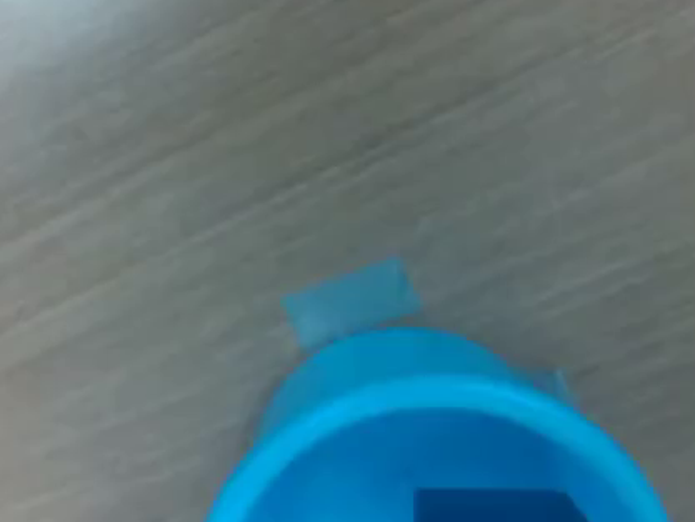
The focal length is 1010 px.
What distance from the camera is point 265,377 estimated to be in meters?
0.276

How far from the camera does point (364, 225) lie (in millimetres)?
269

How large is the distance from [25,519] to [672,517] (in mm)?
179

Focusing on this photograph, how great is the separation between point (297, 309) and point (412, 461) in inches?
2.02

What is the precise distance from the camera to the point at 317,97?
262mm

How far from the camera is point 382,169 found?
26.6 centimetres

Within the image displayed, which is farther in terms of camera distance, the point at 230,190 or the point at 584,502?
the point at 230,190

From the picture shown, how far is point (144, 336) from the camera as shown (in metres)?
0.272

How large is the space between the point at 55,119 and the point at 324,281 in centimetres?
8.1

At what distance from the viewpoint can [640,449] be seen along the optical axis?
28.3 centimetres

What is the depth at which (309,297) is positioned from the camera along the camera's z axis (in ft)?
0.893

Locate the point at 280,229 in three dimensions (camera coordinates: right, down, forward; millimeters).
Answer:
(-18, -8, 268)

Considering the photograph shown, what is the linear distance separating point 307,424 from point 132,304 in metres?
0.085

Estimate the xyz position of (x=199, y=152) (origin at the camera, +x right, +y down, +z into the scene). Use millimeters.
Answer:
(-39, -28, 263)

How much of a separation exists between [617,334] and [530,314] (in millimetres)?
24

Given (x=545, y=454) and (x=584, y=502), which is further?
(x=545, y=454)

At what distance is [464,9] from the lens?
259 mm

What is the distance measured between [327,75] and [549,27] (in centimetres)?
5.7

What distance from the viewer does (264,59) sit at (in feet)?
0.852

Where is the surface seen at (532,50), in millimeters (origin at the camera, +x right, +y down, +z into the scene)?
(47, -53, 262)
